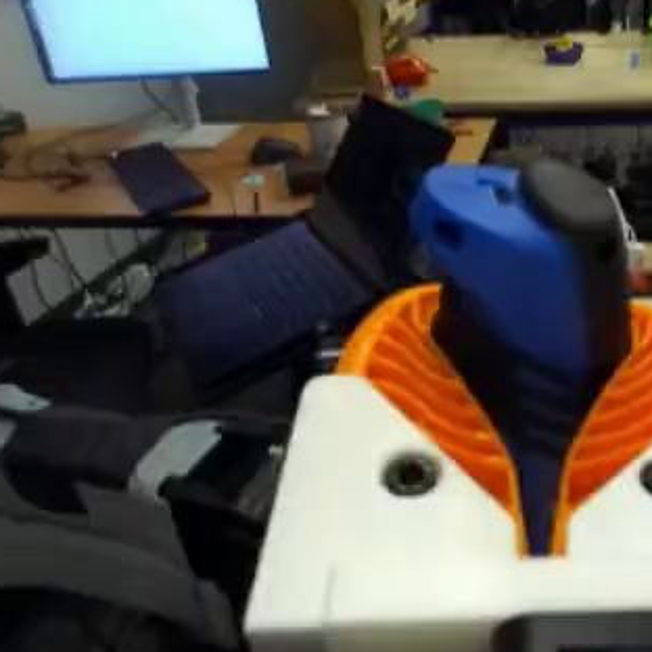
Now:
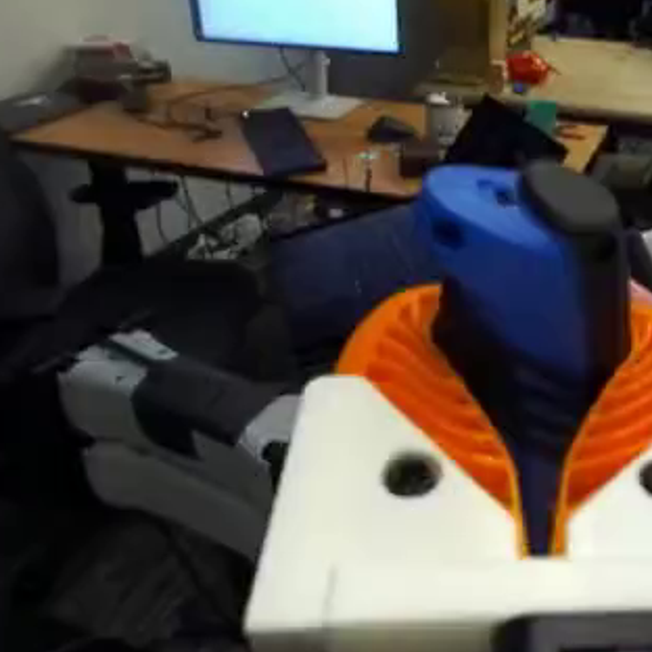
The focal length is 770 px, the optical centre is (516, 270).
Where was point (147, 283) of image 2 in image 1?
[22, 344]
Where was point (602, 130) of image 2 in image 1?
[491, 123]
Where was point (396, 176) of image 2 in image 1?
[285, 196]
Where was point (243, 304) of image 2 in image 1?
[141, 354]
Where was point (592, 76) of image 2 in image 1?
[473, 71]
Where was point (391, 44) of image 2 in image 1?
[260, 62]
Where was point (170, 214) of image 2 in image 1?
[47, 275]
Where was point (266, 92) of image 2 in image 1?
[134, 130]
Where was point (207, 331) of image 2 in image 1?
[106, 388]
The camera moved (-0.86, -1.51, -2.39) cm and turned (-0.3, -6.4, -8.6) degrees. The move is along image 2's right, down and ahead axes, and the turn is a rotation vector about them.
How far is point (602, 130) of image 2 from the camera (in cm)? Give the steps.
In image 1: (491, 123)
Lens distortion: small
Corrected for the turn = (491, 123) rotated by (0.3, 6.4, 8.6) degrees = (600, 123)
Shift in y = 123 - 130 = -7 px, too small to triangulate
Depth ≈ 199.8 cm
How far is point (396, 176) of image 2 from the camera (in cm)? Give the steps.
In image 1: (285, 196)
Lens distortion: small
Corrected for the turn = (285, 196) rotated by (0.3, 6.4, 8.6) degrees = (389, 167)
Shift in y = 167 - 176 = -9 px, too small to triangulate
Depth ≈ 164.1 cm
